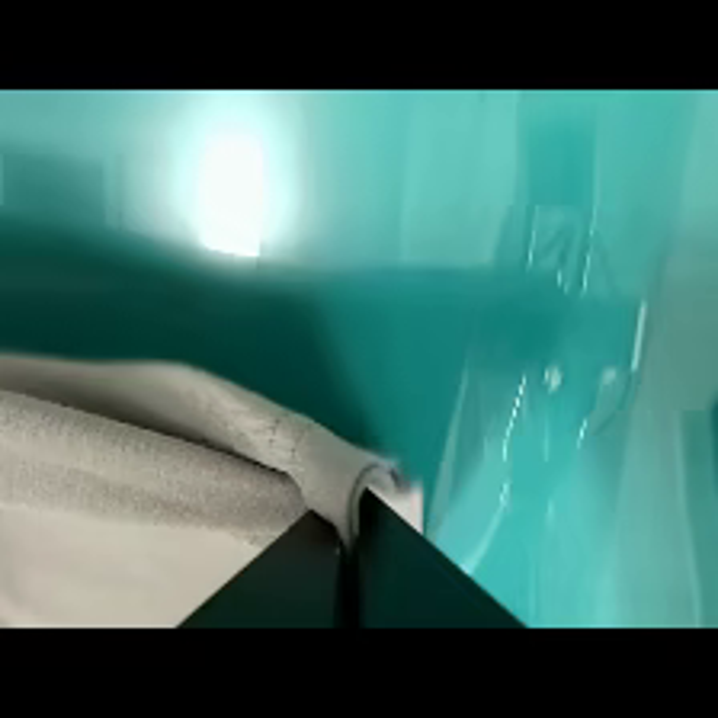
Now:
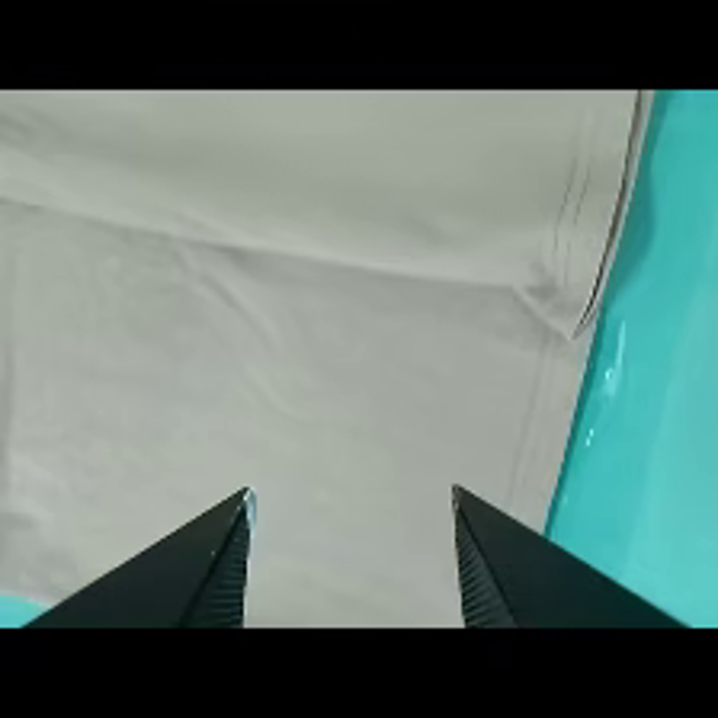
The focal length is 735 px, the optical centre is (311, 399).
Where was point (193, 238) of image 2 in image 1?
out of view
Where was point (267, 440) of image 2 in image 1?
out of view
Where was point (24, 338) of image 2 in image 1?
out of view
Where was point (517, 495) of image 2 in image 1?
out of view
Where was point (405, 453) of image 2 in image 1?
out of view
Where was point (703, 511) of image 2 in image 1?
out of view
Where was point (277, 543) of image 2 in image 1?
out of view
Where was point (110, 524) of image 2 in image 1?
out of view
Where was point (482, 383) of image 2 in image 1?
out of view
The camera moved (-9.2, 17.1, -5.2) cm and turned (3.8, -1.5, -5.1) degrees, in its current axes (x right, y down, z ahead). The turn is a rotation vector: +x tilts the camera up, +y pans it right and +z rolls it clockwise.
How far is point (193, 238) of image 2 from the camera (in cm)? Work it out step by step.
Match in image 1: out of view, so can't triangulate
Depth ~ 38.9 cm
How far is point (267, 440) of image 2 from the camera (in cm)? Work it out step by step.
Match in image 1: out of view, so can't triangulate
Depth ~ 40.1 cm
